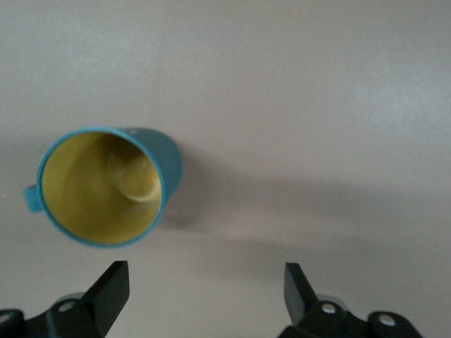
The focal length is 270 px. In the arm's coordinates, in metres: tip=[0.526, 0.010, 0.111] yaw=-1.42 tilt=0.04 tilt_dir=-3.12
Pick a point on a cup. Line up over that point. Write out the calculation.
Cup: pixel (107, 179)
Where the gripper would land: (216, 212)
Gap right in the picture: about -0.105 m
Gap up in the picture: about 0.036 m
Picture right, in the arm's axes = (cos(yaw), sin(yaw)) = (cos(-1.42), sin(-1.42)) = (0.150, -0.989)
Picture up, in the arm's axes = (-sin(yaw), cos(yaw)) = (0.989, 0.150)
Move = gap right * picture right + gap up * picture up = -0.105 * (0.150, -0.989) + 0.036 * (0.989, 0.150) = (0.020, 0.109) m
Target = tip + move = (0.526, 0.010) + (0.020, 0.109) = (0.546, 0.119) m
Distance to move = sqrt(0.020^2 + 0.109^2) = 0.111 m
Lined up before the move (within 0.02 m)? 0.111 >= 0.02, so no
